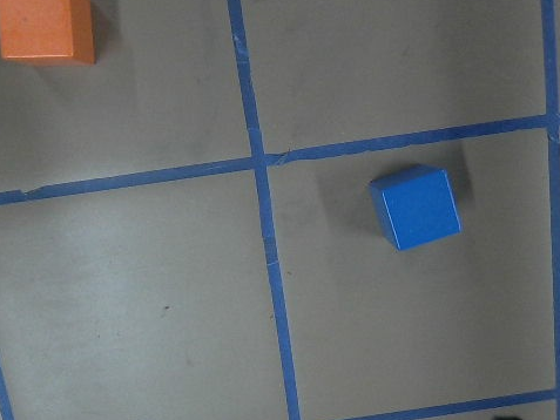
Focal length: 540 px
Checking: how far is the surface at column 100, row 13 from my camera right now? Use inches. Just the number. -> 16.4
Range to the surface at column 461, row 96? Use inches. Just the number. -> 17.1
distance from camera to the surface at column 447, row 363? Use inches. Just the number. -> 18.4
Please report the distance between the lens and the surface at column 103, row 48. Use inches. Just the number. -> 16.6
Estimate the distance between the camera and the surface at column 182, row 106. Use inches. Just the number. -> 16.9
